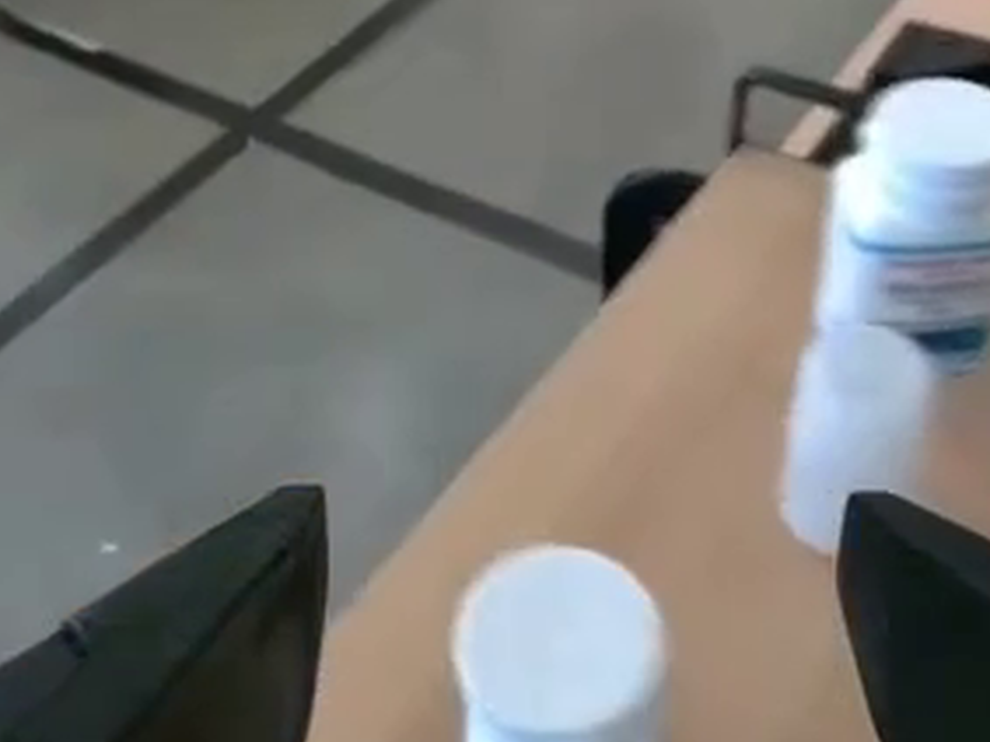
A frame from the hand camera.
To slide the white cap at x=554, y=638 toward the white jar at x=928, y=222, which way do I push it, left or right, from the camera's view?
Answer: Right.
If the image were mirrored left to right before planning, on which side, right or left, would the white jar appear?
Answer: Left.
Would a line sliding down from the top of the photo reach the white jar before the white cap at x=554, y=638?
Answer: Yes.
